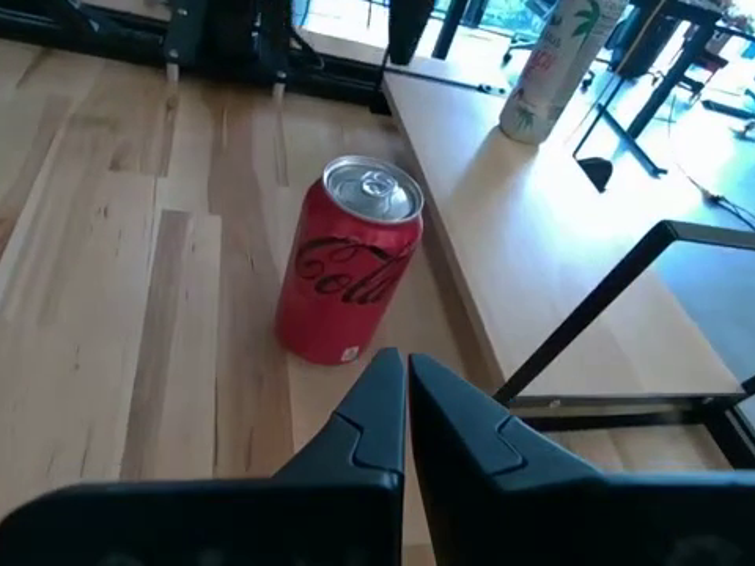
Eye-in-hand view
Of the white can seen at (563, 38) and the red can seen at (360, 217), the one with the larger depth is the white can.
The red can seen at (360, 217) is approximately 5.9 cm in width.
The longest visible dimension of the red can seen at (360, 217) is 13.0 cm.
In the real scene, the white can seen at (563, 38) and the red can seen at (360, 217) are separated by 33.4 cm, point to point.
